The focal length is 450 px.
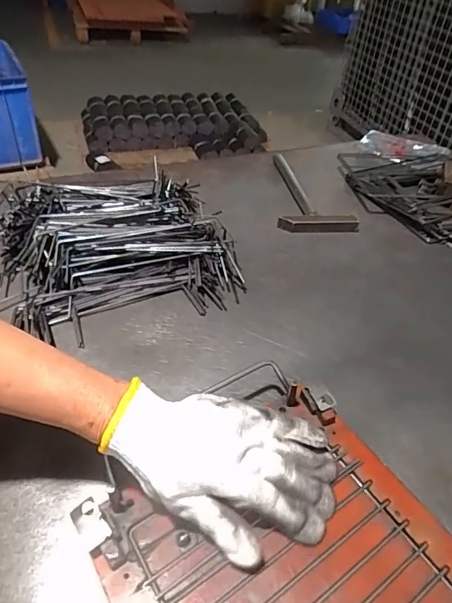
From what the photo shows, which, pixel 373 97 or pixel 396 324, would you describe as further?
pixel 373 97

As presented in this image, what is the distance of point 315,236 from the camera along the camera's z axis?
0.677m

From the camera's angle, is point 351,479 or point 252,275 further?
point 252,275

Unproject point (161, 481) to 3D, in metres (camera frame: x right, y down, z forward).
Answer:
(-0.047, 0.131, 0.332)

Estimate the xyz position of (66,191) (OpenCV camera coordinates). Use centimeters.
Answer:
(-23.7, -16.4, 67.6)

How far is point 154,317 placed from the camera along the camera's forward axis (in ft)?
1.776

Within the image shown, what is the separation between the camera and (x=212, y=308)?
1.821 ft

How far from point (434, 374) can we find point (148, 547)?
1.144 ft

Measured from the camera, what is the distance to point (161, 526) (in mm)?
362

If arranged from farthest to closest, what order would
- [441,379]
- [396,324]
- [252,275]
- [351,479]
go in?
1. [252,275]
2. [396,324]
3. [441,379]
4. [351,479]

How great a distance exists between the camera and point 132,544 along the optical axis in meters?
0.352

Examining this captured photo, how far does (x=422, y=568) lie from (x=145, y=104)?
92.68 inches

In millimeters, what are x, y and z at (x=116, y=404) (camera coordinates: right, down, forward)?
(-81, 76, 341)

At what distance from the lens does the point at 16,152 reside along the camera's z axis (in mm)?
1860

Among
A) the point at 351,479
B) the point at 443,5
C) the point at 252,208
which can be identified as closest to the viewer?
the point at 351,479

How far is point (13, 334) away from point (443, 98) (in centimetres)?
196.2

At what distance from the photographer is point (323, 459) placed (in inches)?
15.11

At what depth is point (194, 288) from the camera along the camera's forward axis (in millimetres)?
563

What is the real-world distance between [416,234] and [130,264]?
43.7cm

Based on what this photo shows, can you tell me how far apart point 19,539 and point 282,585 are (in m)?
0.210

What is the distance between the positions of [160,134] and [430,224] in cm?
170.2

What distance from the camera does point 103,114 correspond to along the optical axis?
2.070m

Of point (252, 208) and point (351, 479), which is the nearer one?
point (351, 479)
